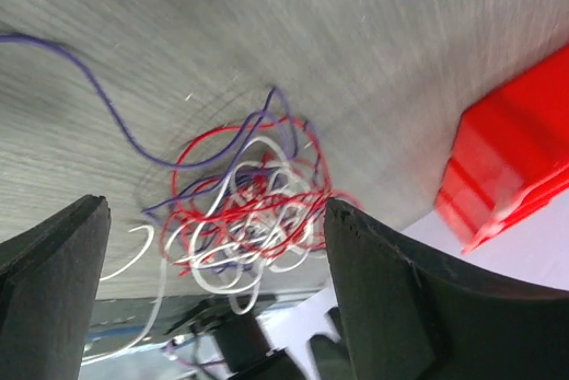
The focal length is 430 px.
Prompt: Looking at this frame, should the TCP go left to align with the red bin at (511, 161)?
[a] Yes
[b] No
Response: [b] No

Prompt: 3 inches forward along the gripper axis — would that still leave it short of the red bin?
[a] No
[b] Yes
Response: [b] Yes

